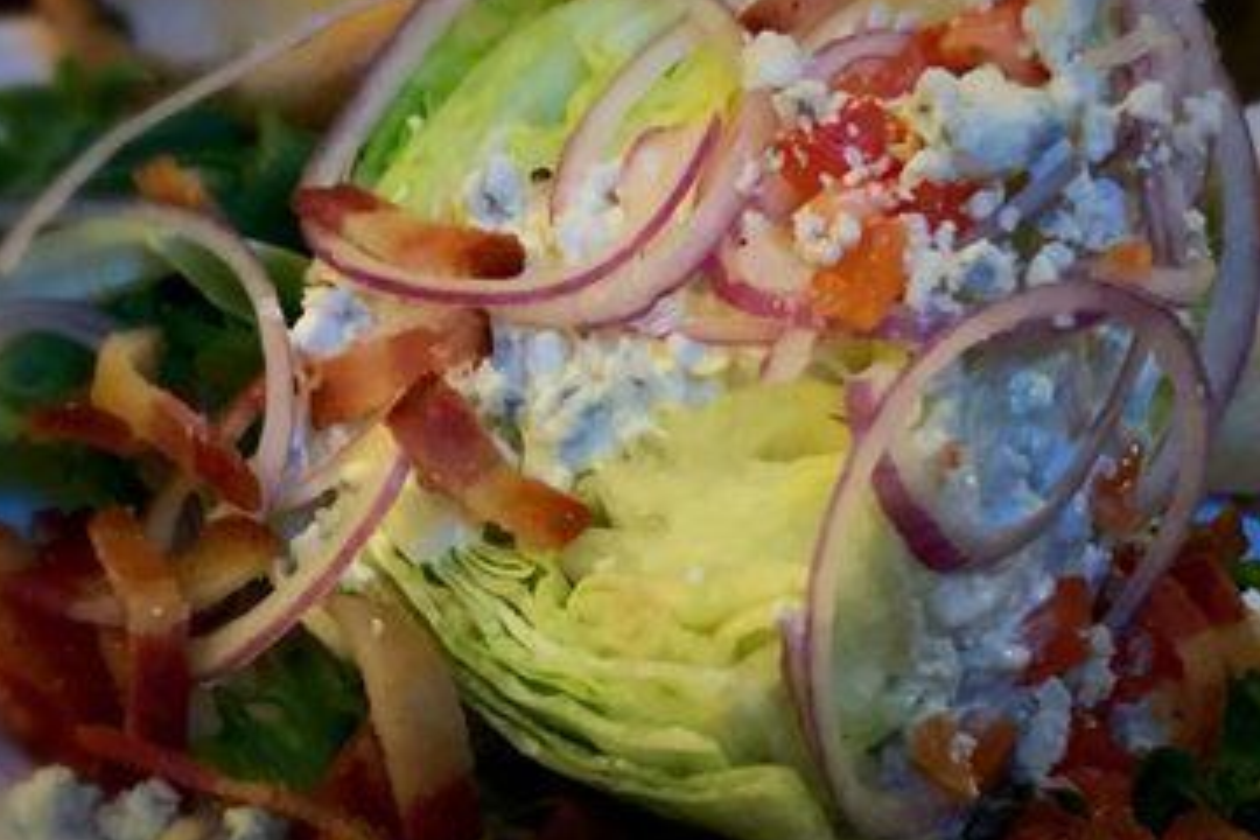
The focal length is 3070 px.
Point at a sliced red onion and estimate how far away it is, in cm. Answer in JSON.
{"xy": [855, 498], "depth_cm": 35.5}
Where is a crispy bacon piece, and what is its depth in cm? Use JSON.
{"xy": [414, 729], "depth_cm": 35.3}
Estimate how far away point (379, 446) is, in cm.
36.5
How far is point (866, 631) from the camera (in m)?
0.361
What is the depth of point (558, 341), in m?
0.367
